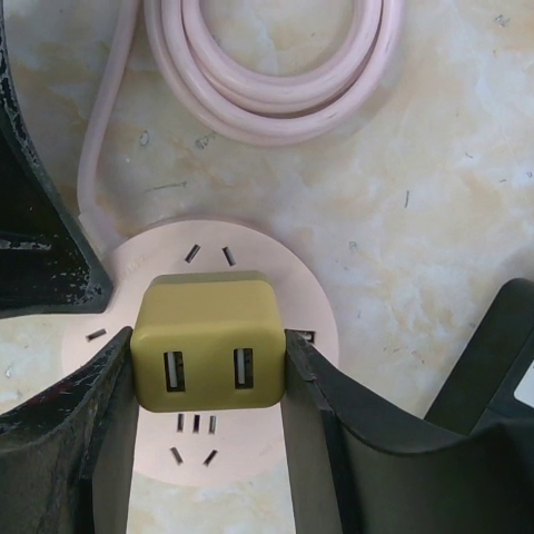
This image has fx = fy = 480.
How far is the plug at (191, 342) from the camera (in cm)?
12.2
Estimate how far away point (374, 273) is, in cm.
21.4
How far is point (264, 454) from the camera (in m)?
0.19
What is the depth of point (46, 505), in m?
0.06
